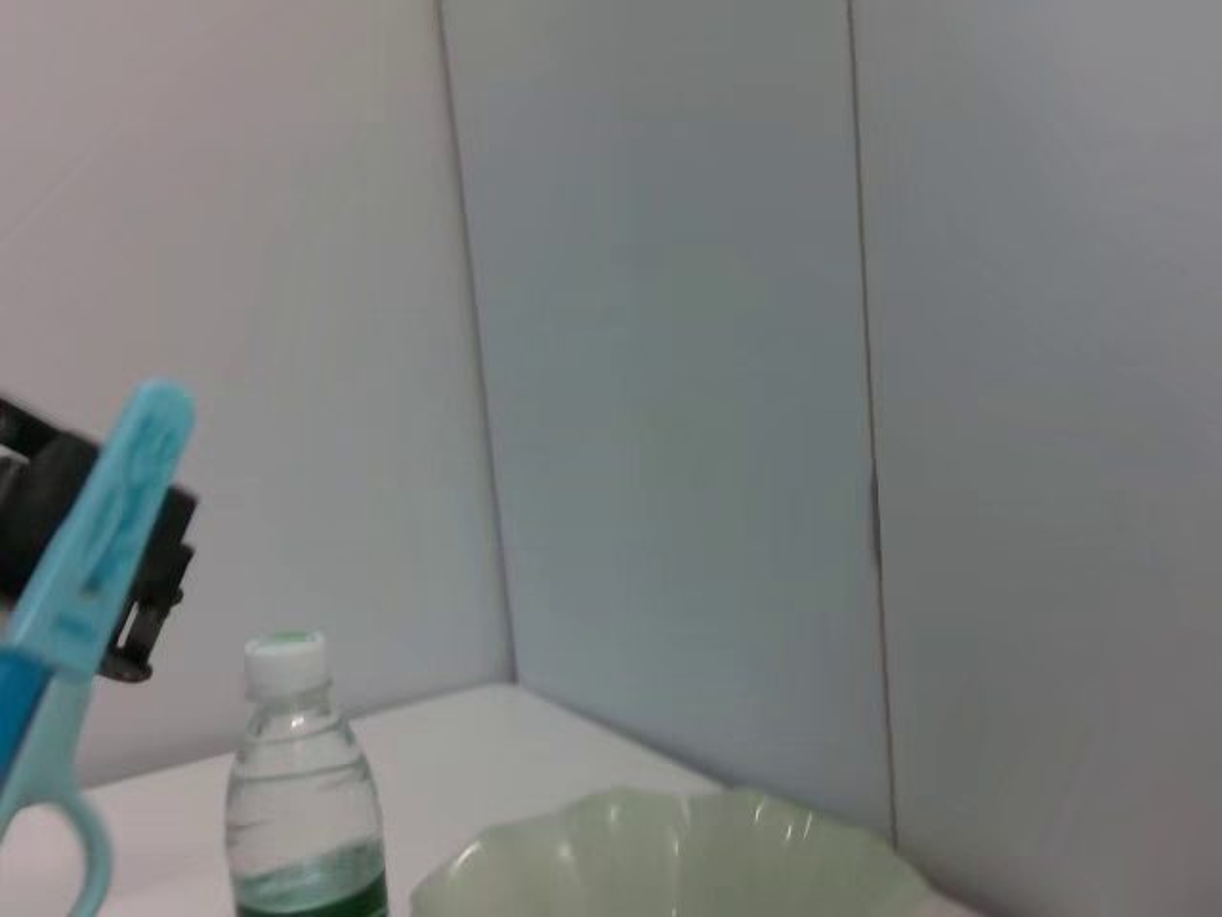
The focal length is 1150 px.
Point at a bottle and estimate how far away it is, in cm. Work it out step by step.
Pixel: (298, 801)
Edge pixels: (227, 782), (370, 772)
Span in the image = √((370 − 227)² + (782 − 772)²) = 143 px
True span ≈ 5.4 cm
Distance from the camera = focal length × true span ÷ span in the image = 1150 × 5.4 ÷ 143 = 43.4 cm
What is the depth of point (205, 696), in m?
0.85
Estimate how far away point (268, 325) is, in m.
0.85
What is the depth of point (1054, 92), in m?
0.48
